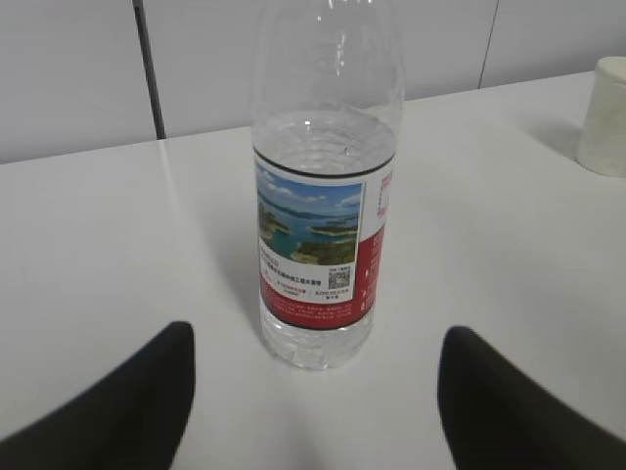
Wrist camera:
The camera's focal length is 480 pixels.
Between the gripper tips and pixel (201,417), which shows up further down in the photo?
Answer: pixel (201,417)
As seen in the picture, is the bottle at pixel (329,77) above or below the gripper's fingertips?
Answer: above
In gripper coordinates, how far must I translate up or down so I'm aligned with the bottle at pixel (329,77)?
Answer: up by 2.4 in
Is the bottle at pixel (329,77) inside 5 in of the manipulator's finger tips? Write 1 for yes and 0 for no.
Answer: 1
